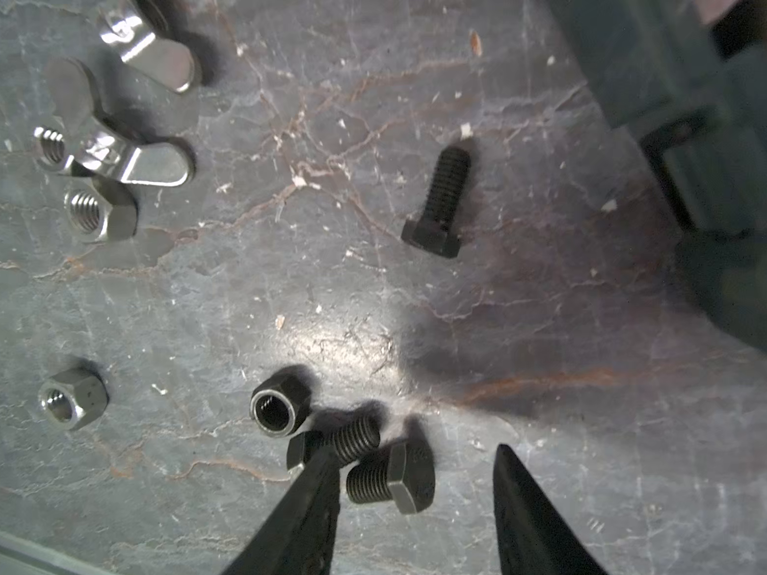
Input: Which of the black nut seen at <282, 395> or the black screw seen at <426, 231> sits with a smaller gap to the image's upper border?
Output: the black screw
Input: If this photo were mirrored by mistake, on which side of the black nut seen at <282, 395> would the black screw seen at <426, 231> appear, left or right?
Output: left
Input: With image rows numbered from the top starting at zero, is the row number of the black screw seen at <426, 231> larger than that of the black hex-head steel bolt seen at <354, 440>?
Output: no
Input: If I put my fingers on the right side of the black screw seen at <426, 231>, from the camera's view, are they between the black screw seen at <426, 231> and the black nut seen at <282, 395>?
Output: no
